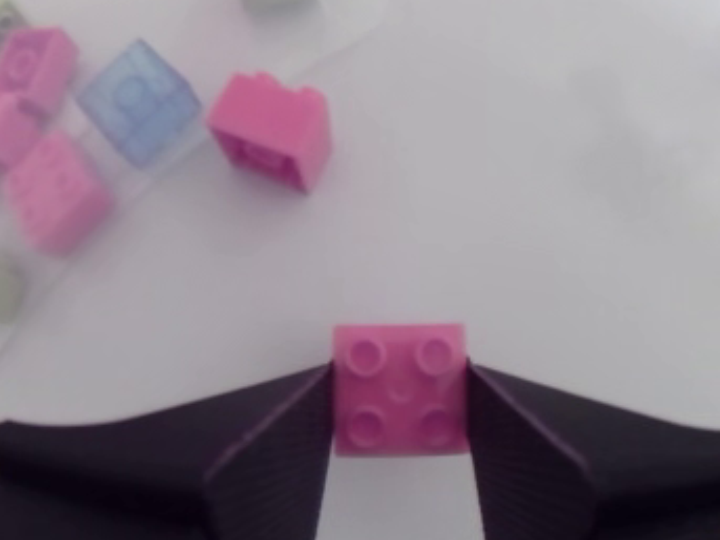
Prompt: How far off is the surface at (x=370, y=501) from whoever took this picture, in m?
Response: 0.136 meters

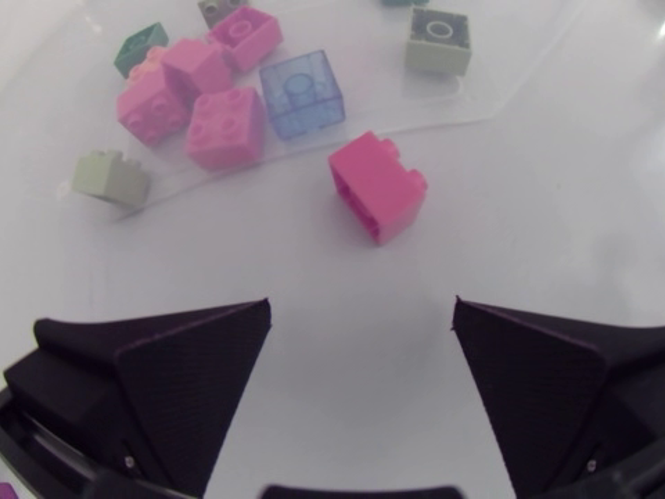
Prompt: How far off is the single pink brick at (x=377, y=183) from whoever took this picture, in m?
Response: 0.100 meters

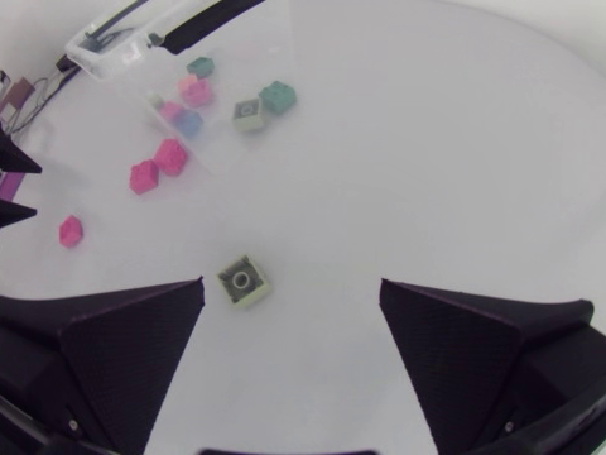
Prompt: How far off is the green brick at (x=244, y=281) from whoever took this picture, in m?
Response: 0.231 meters

